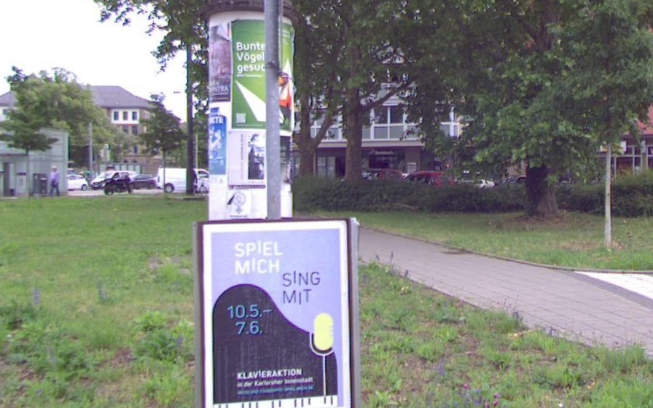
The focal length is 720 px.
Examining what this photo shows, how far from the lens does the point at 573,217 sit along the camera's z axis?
2089 centimetres

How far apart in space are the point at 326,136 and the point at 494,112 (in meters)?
24.3

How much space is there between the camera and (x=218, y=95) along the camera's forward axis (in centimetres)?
1161

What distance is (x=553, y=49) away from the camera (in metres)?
16.9

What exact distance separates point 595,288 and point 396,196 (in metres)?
18.1

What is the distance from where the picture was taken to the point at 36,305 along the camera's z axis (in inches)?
311

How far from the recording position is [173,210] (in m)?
27.1

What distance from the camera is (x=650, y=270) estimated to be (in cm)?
1029

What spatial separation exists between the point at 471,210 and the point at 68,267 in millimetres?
15623

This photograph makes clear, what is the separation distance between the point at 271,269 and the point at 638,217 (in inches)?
585

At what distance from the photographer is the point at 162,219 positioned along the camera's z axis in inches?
924

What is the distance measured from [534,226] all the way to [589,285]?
10445mm

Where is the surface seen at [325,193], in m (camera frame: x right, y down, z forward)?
(0.01, -0.40, 27.55)

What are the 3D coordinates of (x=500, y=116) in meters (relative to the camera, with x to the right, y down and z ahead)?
(4.12, -1.99, 16.74)

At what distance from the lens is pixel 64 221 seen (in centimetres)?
2413

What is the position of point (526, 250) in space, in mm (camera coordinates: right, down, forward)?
(3607, 798, 12774)

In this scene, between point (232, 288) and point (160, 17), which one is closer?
point (232, 288)

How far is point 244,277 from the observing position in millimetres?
10086

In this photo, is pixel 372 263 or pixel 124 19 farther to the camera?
pixel 124 19

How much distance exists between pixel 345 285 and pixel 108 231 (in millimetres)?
12413

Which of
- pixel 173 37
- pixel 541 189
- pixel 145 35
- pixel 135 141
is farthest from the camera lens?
pixel 135 141

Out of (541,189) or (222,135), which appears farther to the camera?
(541,189)

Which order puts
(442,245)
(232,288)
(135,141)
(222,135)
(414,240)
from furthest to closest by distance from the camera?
(135,141) > (414,240) > (442,245) > (222,135) > (232,288)
